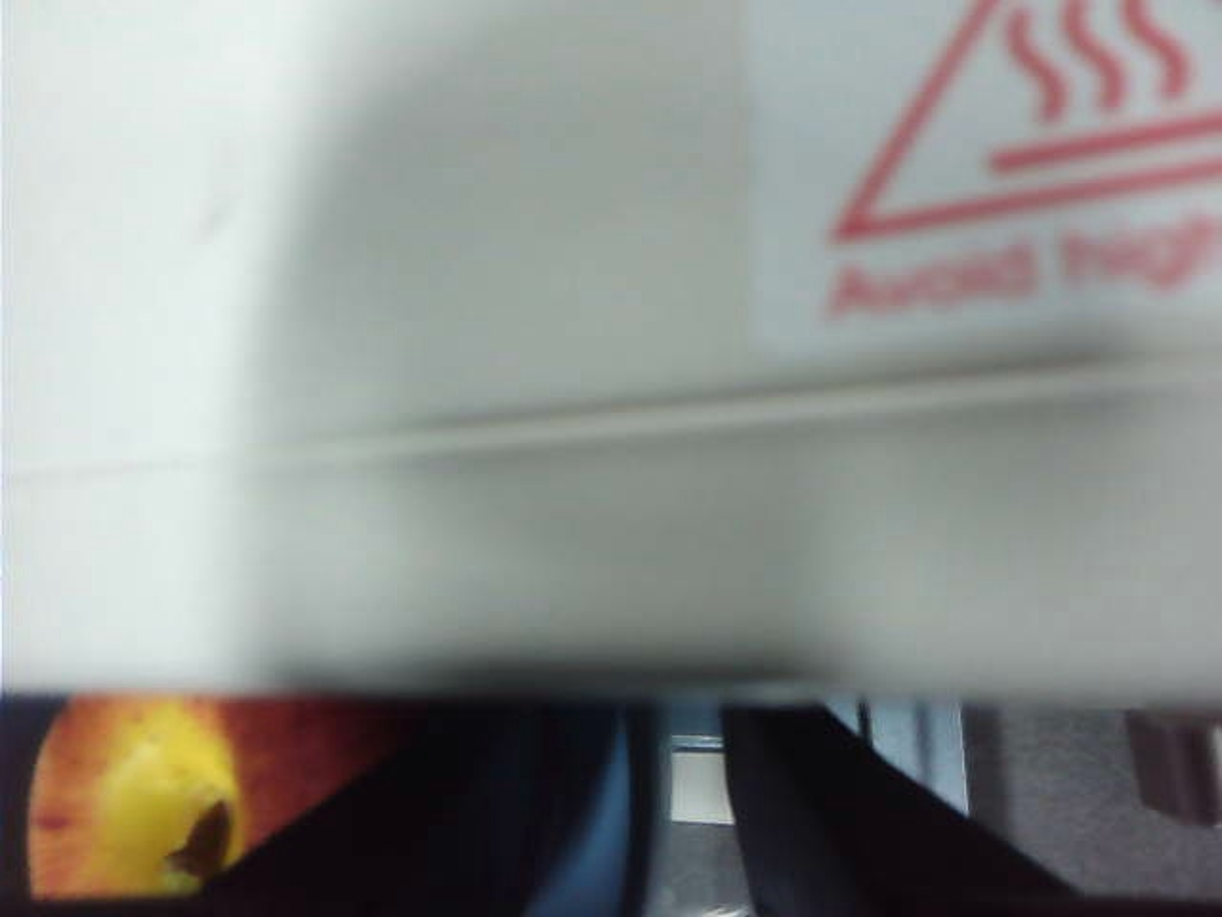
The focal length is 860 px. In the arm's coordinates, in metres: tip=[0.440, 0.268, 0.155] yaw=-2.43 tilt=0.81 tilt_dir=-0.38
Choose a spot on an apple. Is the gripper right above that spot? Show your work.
Apple: pixel (132, 795)
Going straight down, the gripper lands at: (633, 662)
Error right in the image: about -0.054 m
Error up in the image: about -0.018 m
Image right, in the arm's axes = (cos(yaw), sin(yaw)) = (cos(-2.43), sin(-2.43)) = (-0.757, -0.653)
Image up, in the arm's axes = (-sin(yaw), cos(yaw)) = (0.653, -0.757)
Move = error right * image right + error up * image up = -0.054 * (-0.757, -0.653) + (-0.018) * (0.653, -0.757) = (0.029, 0.049) m
New position = tip + move = (0.440, 0.268) + (0.029, 0.049) = (0.469, 0.317) m
Length of the move = sqrt(0.029^2 + 0.049^2) = 0.057 m
Lined up (within 0.02 m)? 0.057 >= 0.02, so no
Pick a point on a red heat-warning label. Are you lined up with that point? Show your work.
Red heat-warning label: pixel (1032, 170)
Going straight down, the gripper lands at: (633, 662)
Error right in the image: about 0.058 m
Error up in the image: about 0.043 m
Image right, in the arm's axes = (cos(yaw), sin(yaw)) = (cos(-2.43), sin(-2.43)) = (-0.757, -0.653)
Image up, in the arm's axes = (-sin(yaw), cos(yaw)) = (0.653, -0.757)
Move = error right * image right + error up * image up = 0.058 * (-0.757, -0.653) + 0.043 * (0.653, -0.757) = (-0.016, -0.070) m
New position = tip + move = (0.440, 0.268) + (-0.016, -0.070) = (0.424, 0.198) m
Length of the move = sqrt((-0.016)^2 + (-0.070)^2) = 0.072 m
Lined up (within 0.02 m)? 0.072 >= 0.02, so no
